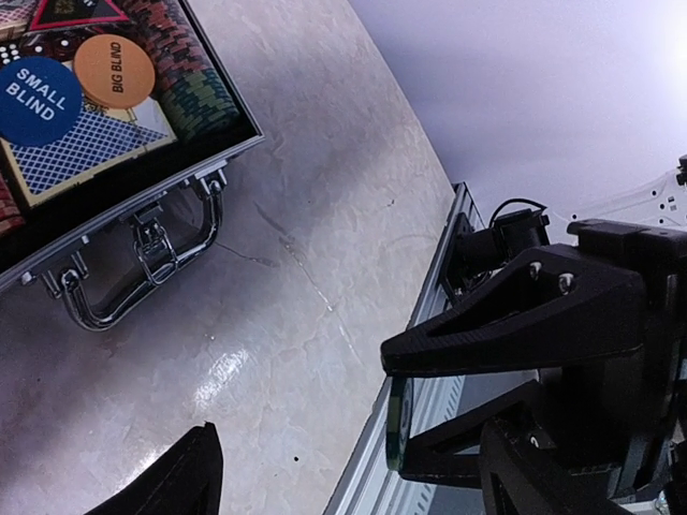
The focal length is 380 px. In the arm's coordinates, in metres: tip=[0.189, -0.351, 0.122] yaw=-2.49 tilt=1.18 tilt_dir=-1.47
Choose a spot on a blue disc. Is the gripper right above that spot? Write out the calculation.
Blue disc: at (39, 88)
Going straight down, the gripper lands at: (164, 430)
Gap right in the picture ≈ -0.112 m
Gap up in the picture ≈ 0.126 m
Picture right, in the arm's axes = (cos(yaw), sin(yaw)) = (cos(-2.49), sin(-2.49)) = (-0.795, -0.606)
Picture up, in the arm's axes = (-sin(yaw), cos(yaw)) = (0.606, -0.795)
Move = gap right * picture right + gap up * picture up = -0.112 * (-0.795, -0.606) + 0.126 * (0.606, -0.795) = (0.165, -0.032) m
Target = tip + move = (0.189, -0.351) + (0.165, -0.032) = (0.354, -0.383) m
Length of the move = sqrt(0.165^2 + (-0.032)^2) = 0.168 m
Lined up (within 0.02 m)? 0.168 >= 0.02, so no
